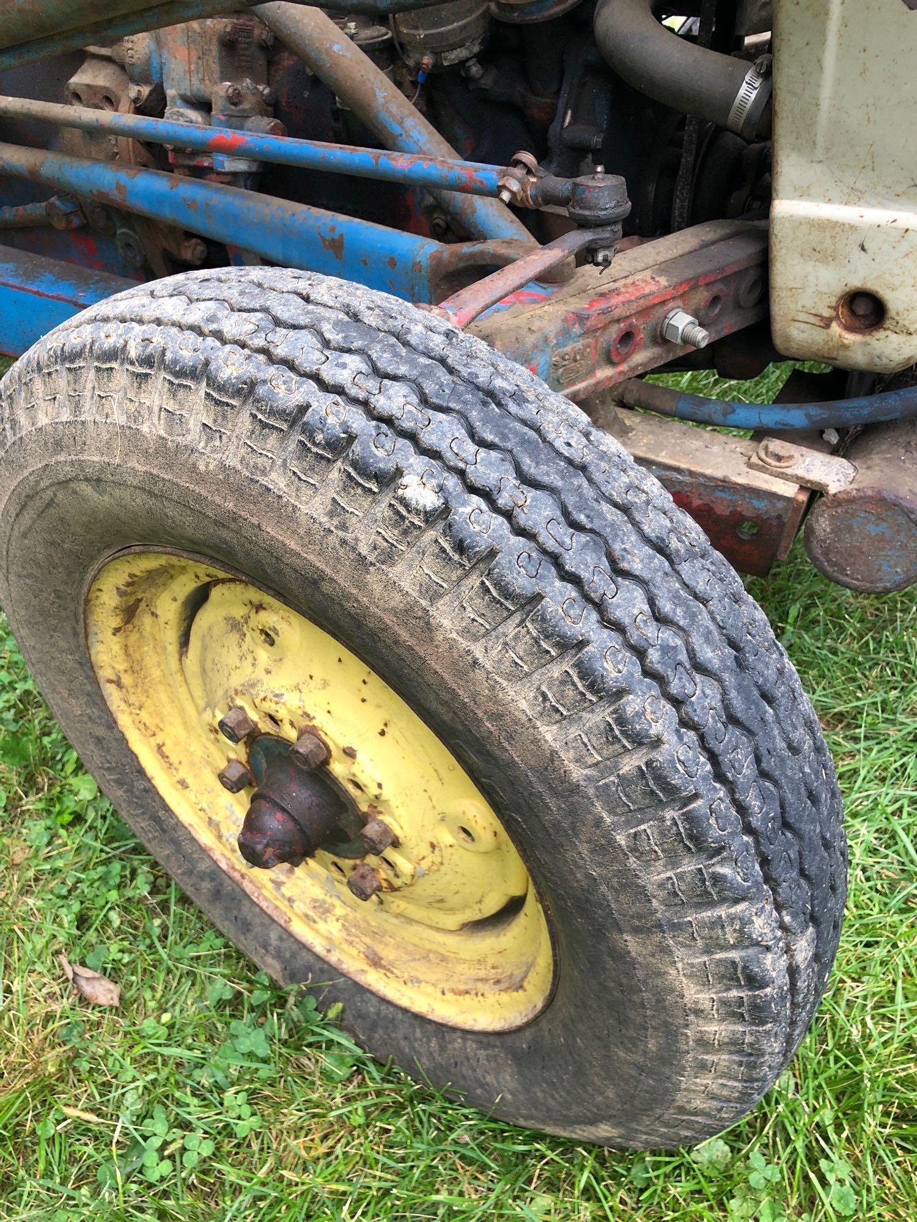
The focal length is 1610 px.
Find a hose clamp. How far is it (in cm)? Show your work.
Position in the image: (749, 94)
Opposite edges: (731, 131), (768, 55)
Size in the image = sqrt((768 - 731)^2 + (131 - 55)^2) = 85 px
True size ≈ 5.8 cm
Distance = focal length * true size / size in the image = 1610 * 5.8 / 85 = 109.9 cm
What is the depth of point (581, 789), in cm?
91.5
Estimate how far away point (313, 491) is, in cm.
92.5
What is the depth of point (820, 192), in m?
1.045
